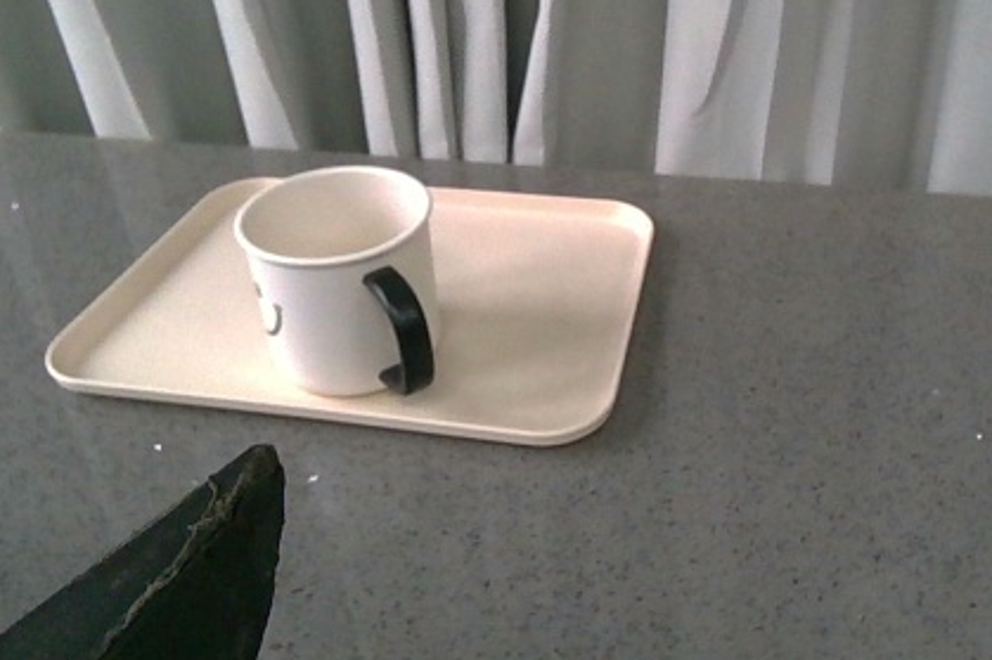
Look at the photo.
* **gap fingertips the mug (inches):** 14.4
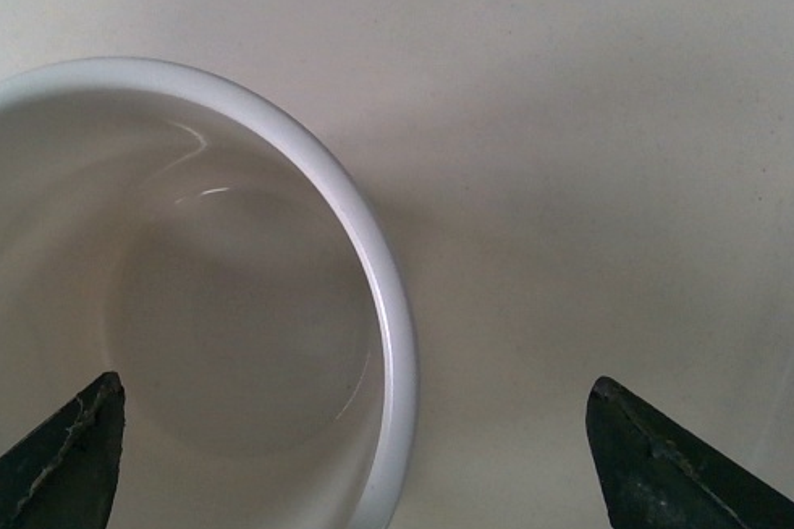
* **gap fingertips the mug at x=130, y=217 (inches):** 3.9
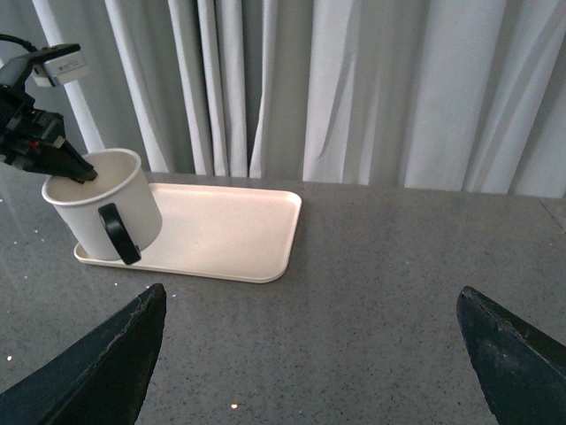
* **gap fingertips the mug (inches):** 11.7
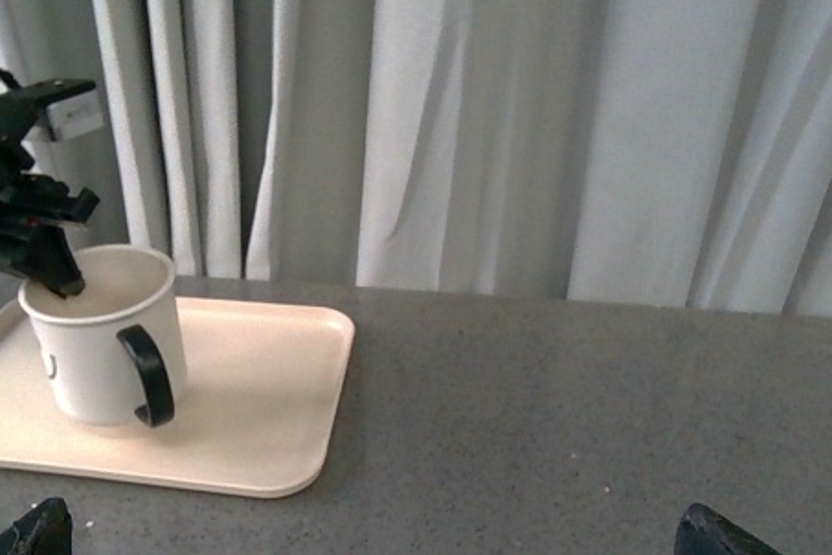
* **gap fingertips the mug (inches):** 13.8
